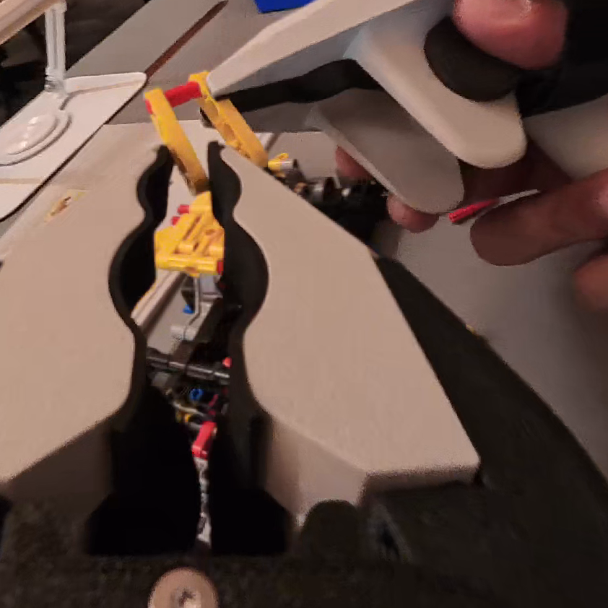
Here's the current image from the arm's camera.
Q1. Can you tell if the part-built lego car @ (x=189, y=240) is closer to the camera than the point at (x=579, y=279)?
A1. no

Q2. Can you tell if the white stand @ (x=3, y=153) is closer to the camera than the small yellow beam @ (x=224, y=116)?
A2. no

Q3. Can you tell if the point at (x=152, y=201) is closer to the camera than the point at (x=361, y=565)?
A3. no

Q4. Can you tell if the point at (x=68, y=85) is closer to the camera than the point at (x=345, y=247)?
A4. no

Q5. Can you tell if the point at (x=291, y=128) is closer to the camera than the point at (x=541, y=28)?
A5. no

Q6. Any idea how far the small yellow beam @ (x=224, y=116) is from the part-built lego car @ (x=189, y=240), in centimeters?
A6. 10.5 centimetres or so.

Q7. how far apart the white stand @ (x=3, y=153) and the point at (x=152, y=201)
Measure in centimeters.
A7. Approximately 49.7 centimetres.

